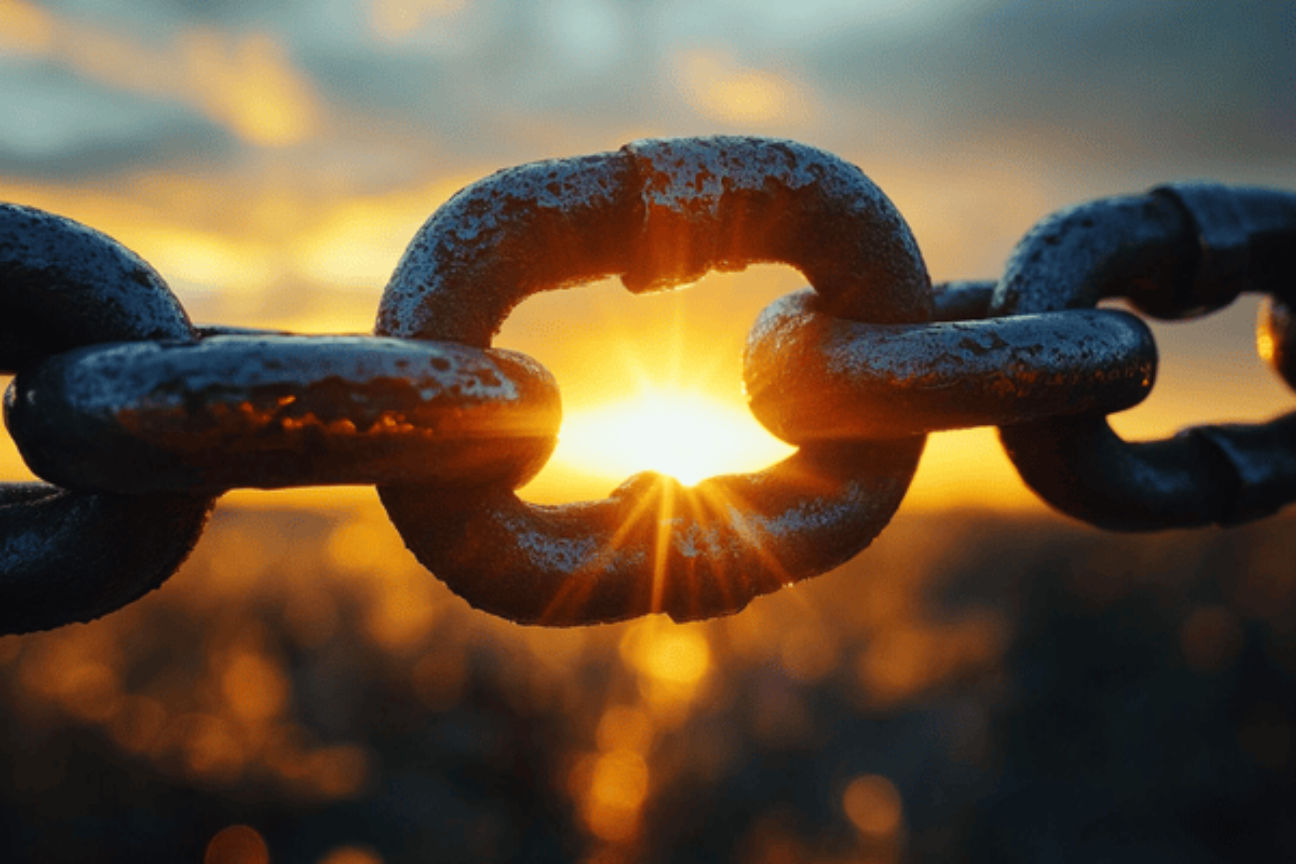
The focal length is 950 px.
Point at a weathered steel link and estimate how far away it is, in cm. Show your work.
Pixel: (657, 251)
Endpoints: (562, 623), (748, 139)
Size in pixels = √((748 - 562)² + (623 - 139)²) = 519 px
Real size ≈ 5.0 cm
Distance = focal length × real size / size in pixels = 950 × 5.0 / 519 = 9.2 cm
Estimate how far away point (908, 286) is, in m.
0.100
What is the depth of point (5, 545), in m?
0.082
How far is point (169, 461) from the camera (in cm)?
7.4
